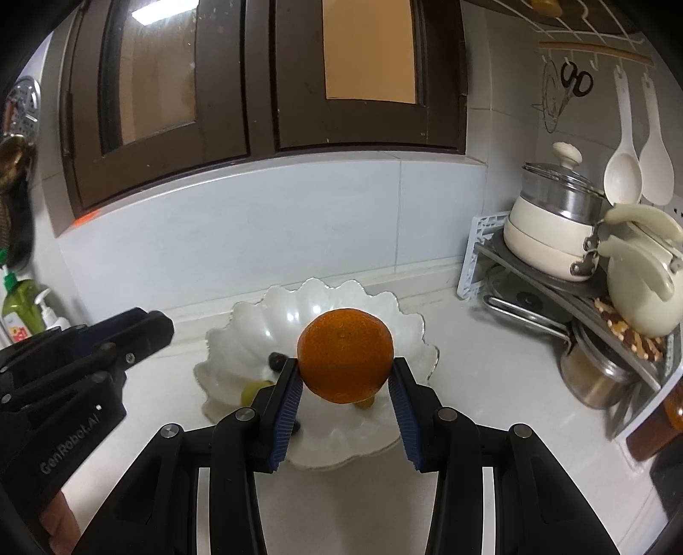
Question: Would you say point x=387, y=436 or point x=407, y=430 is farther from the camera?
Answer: Point x=387, y=436, it's more distant.

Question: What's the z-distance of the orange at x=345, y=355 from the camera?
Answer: Roughly 105 millimetres from the viewpoint.

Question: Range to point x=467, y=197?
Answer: The depth is 418 millimetres.

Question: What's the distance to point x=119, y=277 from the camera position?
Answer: The camera is 309 millimetres from point x=119, y=277.

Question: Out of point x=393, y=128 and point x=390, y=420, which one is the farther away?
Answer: I think point x=393, y=128.

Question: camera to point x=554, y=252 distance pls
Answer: It's 267 millimetres away.

